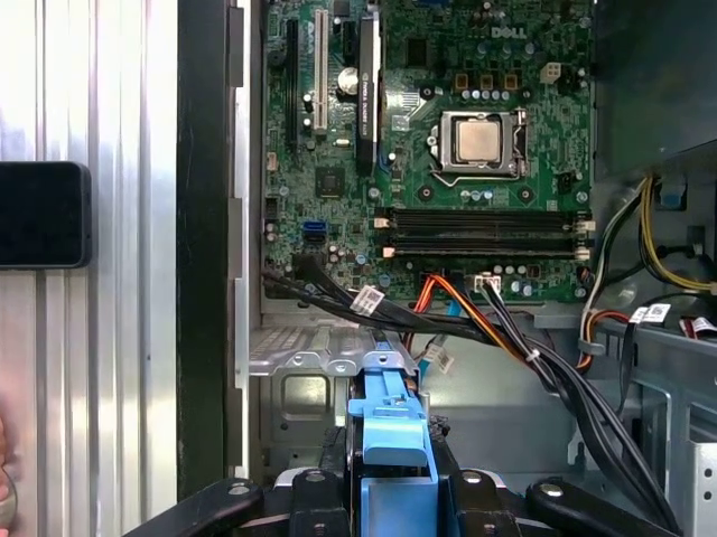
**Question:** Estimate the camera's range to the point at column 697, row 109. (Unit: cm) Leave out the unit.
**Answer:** 24.1

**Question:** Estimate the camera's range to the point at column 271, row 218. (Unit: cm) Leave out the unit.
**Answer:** 31.9

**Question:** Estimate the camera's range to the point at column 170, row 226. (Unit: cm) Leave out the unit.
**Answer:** 34.0

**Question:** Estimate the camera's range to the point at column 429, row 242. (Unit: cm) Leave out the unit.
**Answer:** 32.0

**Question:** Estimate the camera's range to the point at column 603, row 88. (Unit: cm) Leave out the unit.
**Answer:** 33.2

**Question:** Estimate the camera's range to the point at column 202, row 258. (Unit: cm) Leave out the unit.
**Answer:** 16.9

